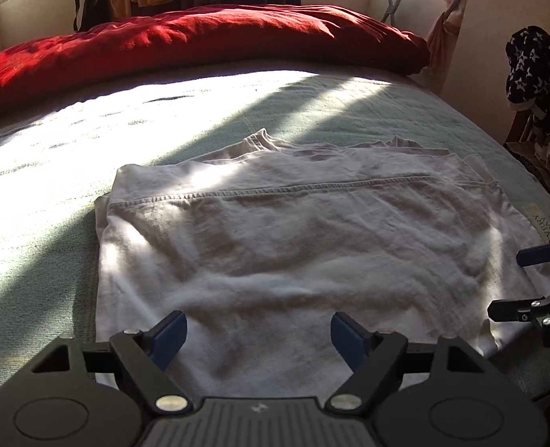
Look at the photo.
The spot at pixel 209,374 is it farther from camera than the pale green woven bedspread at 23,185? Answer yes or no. No
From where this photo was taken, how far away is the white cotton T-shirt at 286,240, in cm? About 22.0 centimetres.
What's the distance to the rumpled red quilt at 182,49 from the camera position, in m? Its depth is about 0.533 metres.
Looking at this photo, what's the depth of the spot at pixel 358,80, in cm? Its depth is about 60.2 centimetres.
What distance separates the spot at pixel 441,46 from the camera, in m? Estimated at 1.494 metres.
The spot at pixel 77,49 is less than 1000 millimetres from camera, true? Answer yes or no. Yes
